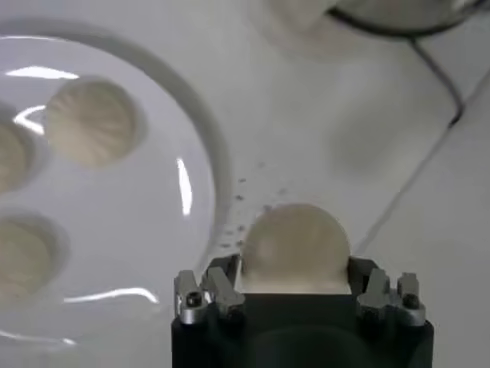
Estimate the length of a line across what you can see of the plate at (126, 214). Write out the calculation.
Real span ≈ 32.0 cm
Edges: (83, 44), (83, 335)
Span in the image = 335 - 44 = 291 px
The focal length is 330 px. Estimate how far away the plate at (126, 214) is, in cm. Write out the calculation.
Depth = focal length · real span / span in the image = 330 · 32.0 / 291 = 36.3 cm
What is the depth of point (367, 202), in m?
0.473
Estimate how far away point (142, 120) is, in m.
0.350
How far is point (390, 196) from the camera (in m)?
0.482
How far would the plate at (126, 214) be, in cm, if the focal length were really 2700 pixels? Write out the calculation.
Depth = focal length · real span / span in the image = 2700 · 32.0 / 291 = 296.9 cm
